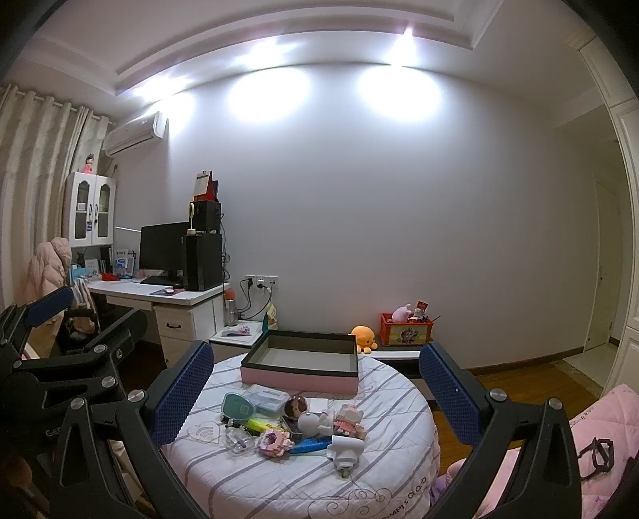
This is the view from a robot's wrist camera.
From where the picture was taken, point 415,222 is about 157 cm away.
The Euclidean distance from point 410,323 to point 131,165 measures 282 cm.
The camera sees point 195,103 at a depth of 164 cm.
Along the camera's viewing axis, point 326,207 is 162 cm out.
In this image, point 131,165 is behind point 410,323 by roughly 34 cm.
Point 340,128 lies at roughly 155 cm from the camera.
